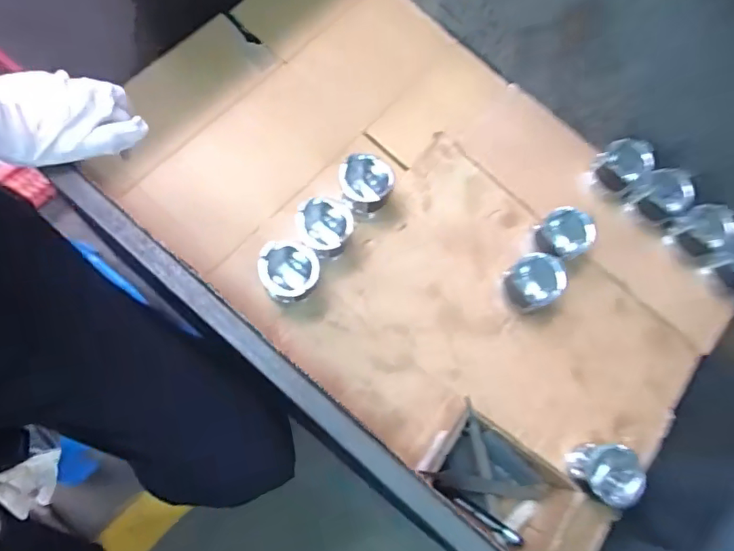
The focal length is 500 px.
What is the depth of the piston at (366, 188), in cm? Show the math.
Edges: (367, 153), (367, 215)
Real span ≈ 10.3 cm
Apparent span = 215 − 153 = 62 px
Distance from the camera = focal length × real span / apparent span = 500 × 10.3 / 62 = 83.1 cm
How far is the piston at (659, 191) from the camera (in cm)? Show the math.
Edges: (631, 192), (694, 198)
Real span ≈ 11.2 cm
Apparent span = √((694 − 631)² + (198 − 192)²) = 63 px
Distance from the camera = focal length × real span / apparent span = 500 × 11.2 / 63 = 88.9 cm
